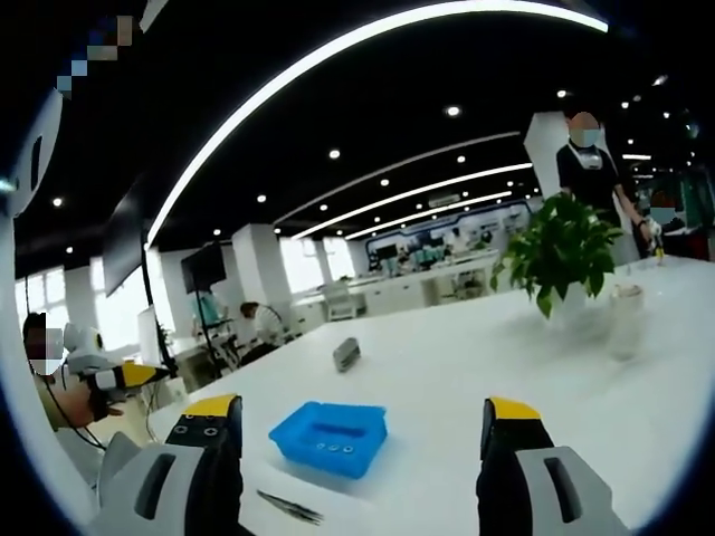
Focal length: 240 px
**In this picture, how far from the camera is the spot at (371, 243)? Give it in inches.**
About 213.4 inches.

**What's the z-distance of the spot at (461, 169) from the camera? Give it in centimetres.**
About 391.5 centimetres.

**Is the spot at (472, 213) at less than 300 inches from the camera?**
Yes.

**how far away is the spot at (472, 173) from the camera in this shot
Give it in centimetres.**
About 385.0 centimetres.

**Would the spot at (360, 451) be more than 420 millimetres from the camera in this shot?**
No.

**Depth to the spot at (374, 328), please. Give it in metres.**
About 1.053 metres.

